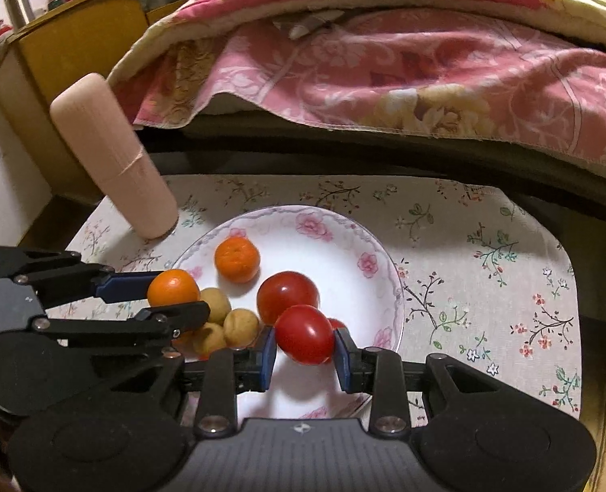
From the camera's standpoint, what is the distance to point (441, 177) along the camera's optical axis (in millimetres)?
214

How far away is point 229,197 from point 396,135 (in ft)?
0.607

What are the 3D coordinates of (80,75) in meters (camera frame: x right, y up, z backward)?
(-0.504, 0.402, -0.461)

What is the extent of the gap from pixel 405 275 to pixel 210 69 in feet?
0.834

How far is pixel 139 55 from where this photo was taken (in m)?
0.234

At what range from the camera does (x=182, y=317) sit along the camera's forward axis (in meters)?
0.151

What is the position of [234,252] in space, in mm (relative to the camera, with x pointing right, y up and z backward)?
(-51, -5, -222)

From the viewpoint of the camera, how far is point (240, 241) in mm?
227

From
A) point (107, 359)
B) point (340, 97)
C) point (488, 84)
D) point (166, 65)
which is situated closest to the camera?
point (107, 359)

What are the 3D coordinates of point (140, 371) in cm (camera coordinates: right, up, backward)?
(-4.8, -3.6, -7.4)

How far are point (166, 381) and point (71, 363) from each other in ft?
0.143

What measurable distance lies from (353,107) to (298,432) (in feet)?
0.637

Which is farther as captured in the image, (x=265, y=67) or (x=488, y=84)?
(x=265, y=67)

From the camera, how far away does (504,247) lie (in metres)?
0.210

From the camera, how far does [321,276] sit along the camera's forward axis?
0.748ft

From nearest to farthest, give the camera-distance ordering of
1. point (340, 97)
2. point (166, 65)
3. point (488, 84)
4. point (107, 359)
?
point (107, 359) → point (488, 84) → point (340, 97) → point (166, 65)

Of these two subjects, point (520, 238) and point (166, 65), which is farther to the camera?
point (166, 65)

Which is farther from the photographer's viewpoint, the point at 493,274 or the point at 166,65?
the point at 166,65

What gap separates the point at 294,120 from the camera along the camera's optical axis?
0.685 feet

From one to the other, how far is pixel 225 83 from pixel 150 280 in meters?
0.149

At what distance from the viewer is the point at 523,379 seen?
0.149 m

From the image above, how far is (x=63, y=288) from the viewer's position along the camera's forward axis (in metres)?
0.125

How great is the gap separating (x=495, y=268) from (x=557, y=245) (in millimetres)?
66
